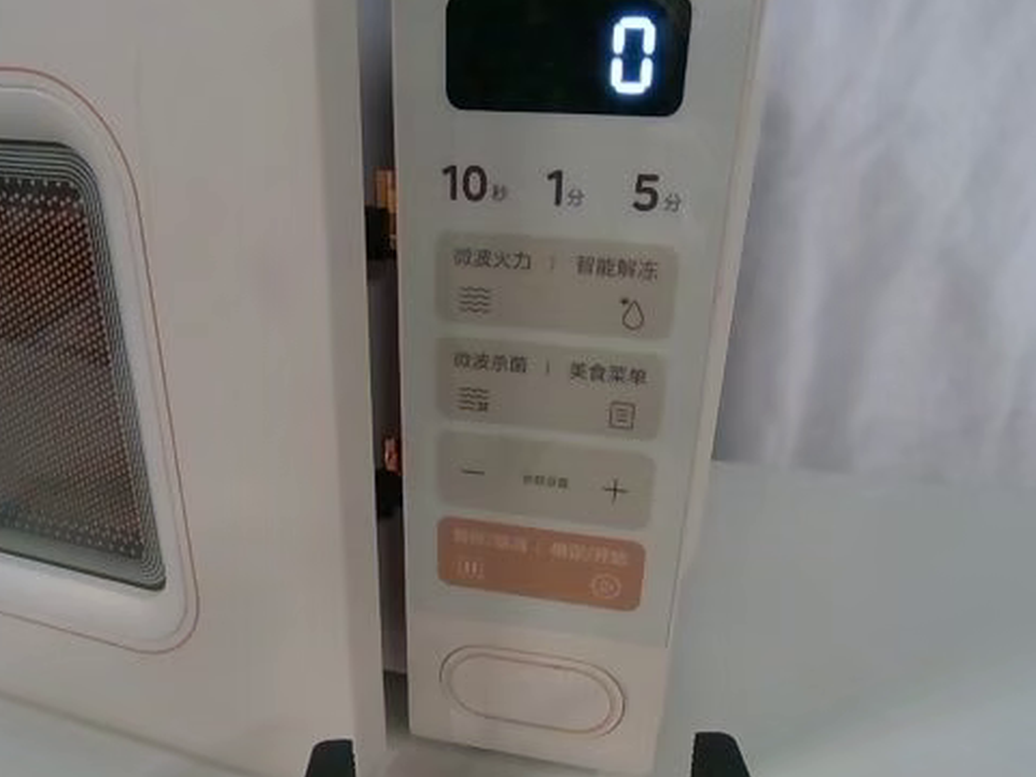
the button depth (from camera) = 10.3 inches.
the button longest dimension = 2.2 inches.
